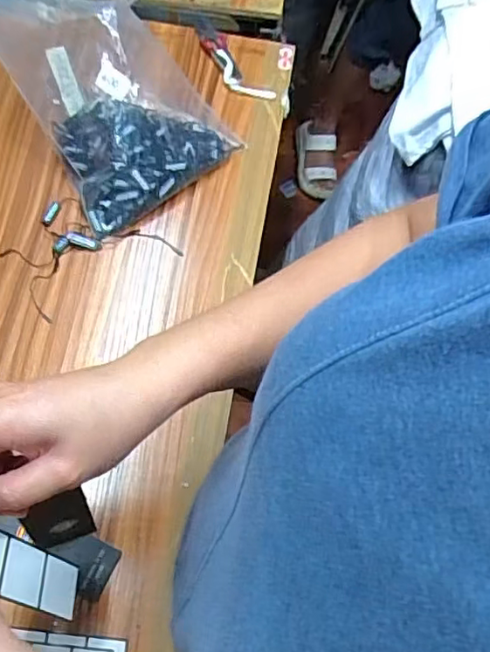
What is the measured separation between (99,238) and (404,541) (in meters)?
0.483

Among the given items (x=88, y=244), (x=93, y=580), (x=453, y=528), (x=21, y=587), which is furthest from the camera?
(x=88, y=244)

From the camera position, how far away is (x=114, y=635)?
42.7 cm

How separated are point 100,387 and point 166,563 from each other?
0.265 m

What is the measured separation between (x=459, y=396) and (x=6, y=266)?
49.5 centimetres

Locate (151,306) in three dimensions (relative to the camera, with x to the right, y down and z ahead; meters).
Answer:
(-0.096, -0.015, 0.575)

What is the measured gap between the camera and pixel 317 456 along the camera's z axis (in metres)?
0.214

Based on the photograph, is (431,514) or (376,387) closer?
(431,514)

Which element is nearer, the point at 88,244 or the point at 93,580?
the point at 93,580

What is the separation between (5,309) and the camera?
21.53 inches

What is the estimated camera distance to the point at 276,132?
699 millimetres

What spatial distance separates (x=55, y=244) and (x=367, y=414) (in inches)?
18.03

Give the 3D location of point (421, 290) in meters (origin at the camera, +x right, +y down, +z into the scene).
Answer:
(0.059, -0.009, 0.220)

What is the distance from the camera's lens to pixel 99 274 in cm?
58.1

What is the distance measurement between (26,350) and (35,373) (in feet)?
0.078

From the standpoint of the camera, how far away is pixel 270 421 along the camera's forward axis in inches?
9.25

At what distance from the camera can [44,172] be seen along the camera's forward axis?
62.1cm

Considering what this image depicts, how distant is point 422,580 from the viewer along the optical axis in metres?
0.172

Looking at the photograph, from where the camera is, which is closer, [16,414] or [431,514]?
[431,514]

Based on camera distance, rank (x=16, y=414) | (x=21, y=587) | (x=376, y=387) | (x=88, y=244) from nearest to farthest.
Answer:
(x=376, y=387) → (x=16, y=414) → (x=21, y=587) → (x=88, y=244)

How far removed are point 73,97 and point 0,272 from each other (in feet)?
0.705

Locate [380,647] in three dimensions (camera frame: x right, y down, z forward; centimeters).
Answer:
(3.9, 9.6, 16.6)

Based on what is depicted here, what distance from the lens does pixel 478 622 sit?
0.512ft
